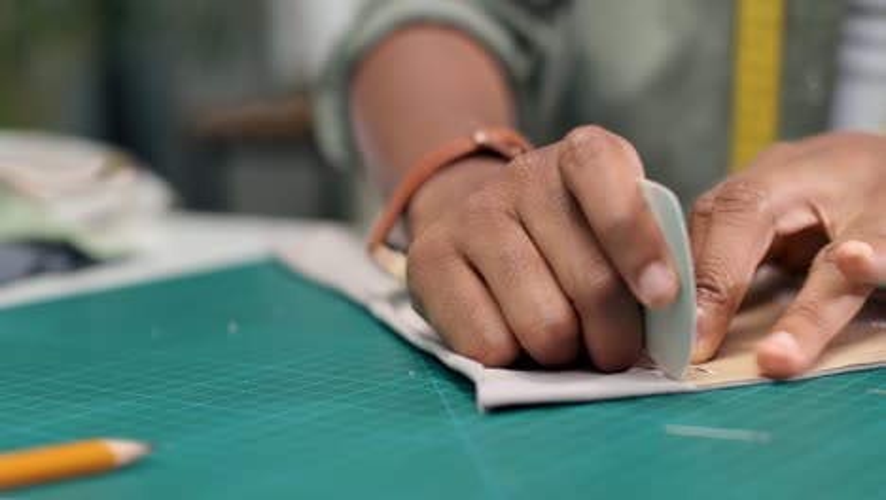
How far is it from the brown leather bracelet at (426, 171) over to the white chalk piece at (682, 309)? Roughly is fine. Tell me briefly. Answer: I get 18 centimeters.
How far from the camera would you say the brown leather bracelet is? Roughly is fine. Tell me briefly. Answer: Its depth is about 66 centimeters.
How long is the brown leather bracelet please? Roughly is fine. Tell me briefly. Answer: About 7 centimeters, I think.
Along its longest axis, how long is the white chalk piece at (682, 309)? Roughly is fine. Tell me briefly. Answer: Somewhere around 6 centimeters.
